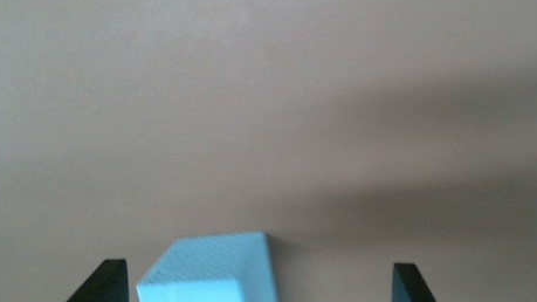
- Report the horizontal and vertical correction that brings the gripper in line with the blue block at <210, 301>. Measure in cm. Answer in a sentence.
- To center the blue block at <210, 301> on the tool axis, the gripper moves 3.0 cm left and 4.2 cm down.
- What's the depth of the blue block at <210, 301> in this frame? Measure in cm. Answer in a sentence.
- The camera sees the blue block at <210, 301> at a depth of 22.1 cm.
